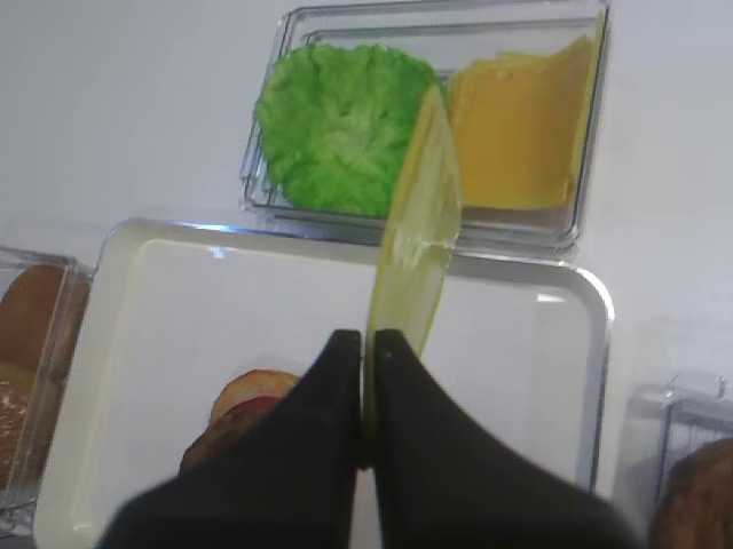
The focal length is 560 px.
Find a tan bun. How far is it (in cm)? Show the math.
Pixel: (255, 383)
Endpoints: (214, 404), (291, 374)
Apparent size = sqrt((291 - 214)^2 + (404 - 374)^2) = 83 px
Physical size ≈ 5.7 cm
Depth = focal length * physical size / apparent size = 560 * 5.7 / 83 = 38.5 cm
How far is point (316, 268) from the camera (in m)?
0.386
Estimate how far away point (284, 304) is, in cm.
38.9
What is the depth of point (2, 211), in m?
0.534
